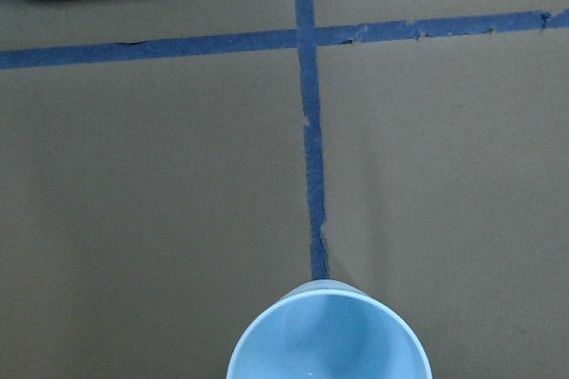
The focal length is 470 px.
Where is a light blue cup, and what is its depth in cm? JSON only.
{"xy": [330, 340], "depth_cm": 24.6}
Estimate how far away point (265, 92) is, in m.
0.25
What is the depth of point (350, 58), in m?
0.25
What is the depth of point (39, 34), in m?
0.25
